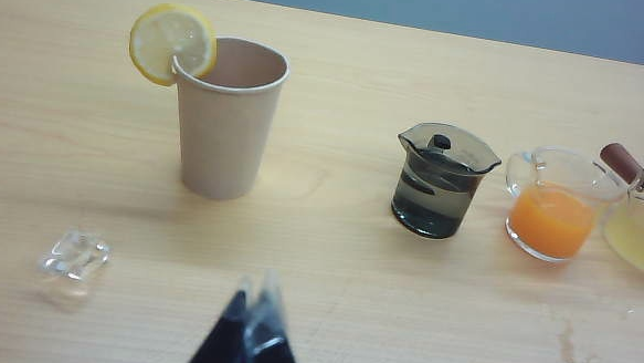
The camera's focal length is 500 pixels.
Operator: How far ahead of the fingertips is the loose ice cube, measured along the gripper's pointing direction (cm)? No need to be exact. Digits only.
Robot: 14
Operator: Quick check: fingertips to the lemon slice, along the approach axis, how far (cm)? No need to be exact. Digits only.
Robot: 22
Operator: Compute the lateral displacement of the lemon slice from the center of the fingertips. Report lengths in cm. No need to be exact.
Robot: left: 7
Operator: left or right to line up w/ the loose ice cube?
Robot: left
